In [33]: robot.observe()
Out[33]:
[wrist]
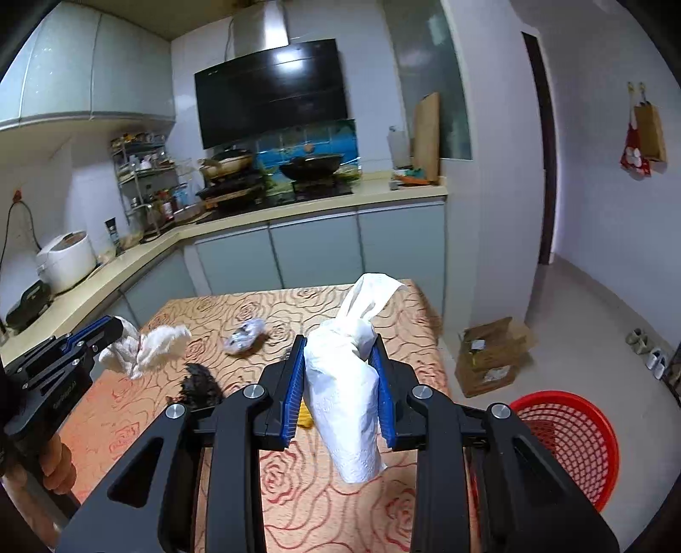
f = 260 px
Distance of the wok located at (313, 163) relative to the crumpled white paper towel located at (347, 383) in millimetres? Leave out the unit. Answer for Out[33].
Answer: 1122
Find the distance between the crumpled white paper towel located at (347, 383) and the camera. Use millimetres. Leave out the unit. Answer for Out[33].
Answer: 92
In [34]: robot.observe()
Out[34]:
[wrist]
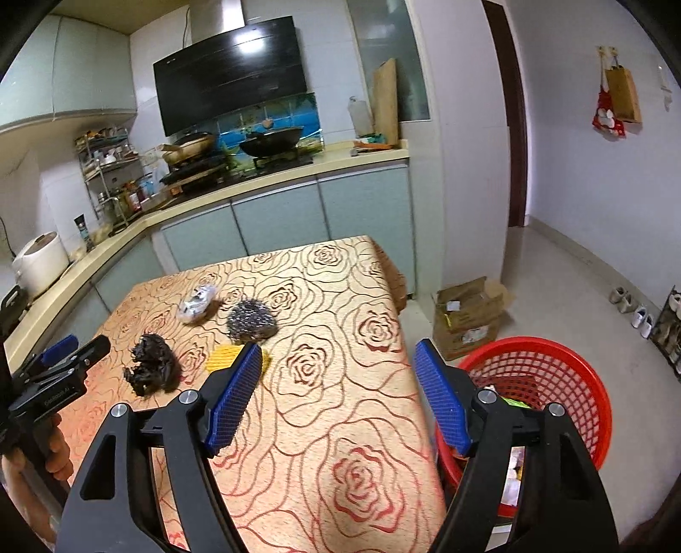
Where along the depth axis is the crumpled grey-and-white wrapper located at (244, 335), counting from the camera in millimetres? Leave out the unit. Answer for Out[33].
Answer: 398
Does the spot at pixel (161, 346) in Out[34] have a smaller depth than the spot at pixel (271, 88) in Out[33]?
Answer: yep
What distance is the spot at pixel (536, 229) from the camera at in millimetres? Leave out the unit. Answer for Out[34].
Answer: 1793
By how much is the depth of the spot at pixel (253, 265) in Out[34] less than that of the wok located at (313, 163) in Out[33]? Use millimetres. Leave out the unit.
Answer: 542
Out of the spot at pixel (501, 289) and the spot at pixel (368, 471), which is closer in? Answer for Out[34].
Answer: spot at pixel (368, 471)
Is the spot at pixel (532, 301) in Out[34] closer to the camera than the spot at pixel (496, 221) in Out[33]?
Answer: nope
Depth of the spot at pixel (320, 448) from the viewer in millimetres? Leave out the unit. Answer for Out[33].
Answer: 245
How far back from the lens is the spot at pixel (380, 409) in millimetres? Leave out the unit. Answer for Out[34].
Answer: 222
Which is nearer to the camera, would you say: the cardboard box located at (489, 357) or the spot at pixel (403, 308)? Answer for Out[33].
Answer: spot at pixel (403, 308)
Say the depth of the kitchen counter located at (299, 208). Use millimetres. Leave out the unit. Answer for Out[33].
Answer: 1014
